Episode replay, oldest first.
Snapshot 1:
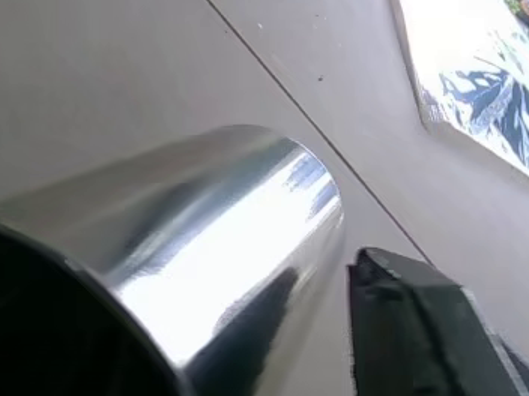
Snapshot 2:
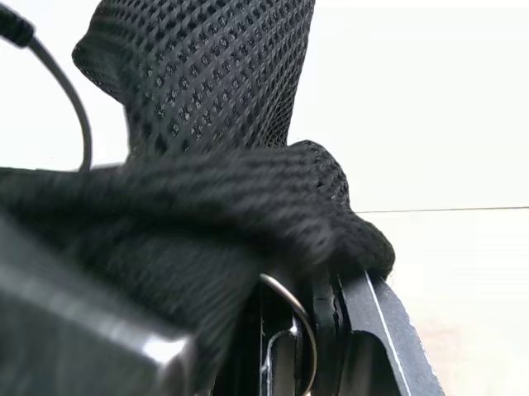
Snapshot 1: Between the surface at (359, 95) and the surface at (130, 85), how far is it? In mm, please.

The real-world distance between the surface at (130, 85) and the surface at (359, 95) is approximately 151 mm.

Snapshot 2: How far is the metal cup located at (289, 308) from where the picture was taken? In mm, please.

The metal cup located at (289, 308) sits 64 mm from the camera.

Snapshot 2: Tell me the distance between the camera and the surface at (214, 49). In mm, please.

The surface at (214, 49) is at a depth of 72 mm.

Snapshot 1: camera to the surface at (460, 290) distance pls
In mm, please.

The camera sees the surface at (460, 290) at a depth of 78 mm.

